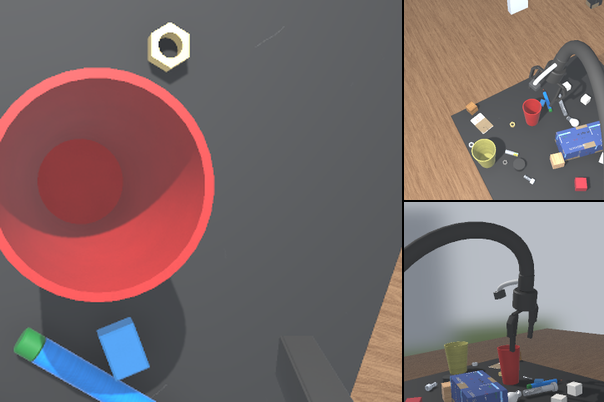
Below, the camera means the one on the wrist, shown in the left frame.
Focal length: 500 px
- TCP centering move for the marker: 1 cm to the left; 8 cm down
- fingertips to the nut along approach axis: 15 cm
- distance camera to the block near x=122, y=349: 26 cm
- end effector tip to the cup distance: 13 cm
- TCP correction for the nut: 3 cm to the right; 8 cm up
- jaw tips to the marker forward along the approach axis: 9 cm
